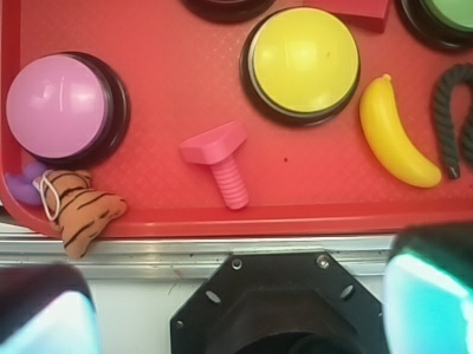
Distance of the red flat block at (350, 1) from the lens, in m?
I'd estimate 0.279 meters.
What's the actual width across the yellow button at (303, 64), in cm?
Close to 7.9 centimeters.
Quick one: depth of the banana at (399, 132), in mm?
Approximately 279 millimeters.
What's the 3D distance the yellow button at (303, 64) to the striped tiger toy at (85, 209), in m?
Just about 0.176 meters.
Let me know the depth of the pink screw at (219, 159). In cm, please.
I'd estimate 26.9 centimeters.
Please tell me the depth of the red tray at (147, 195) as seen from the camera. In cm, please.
Roughly 29.1 centimeters.
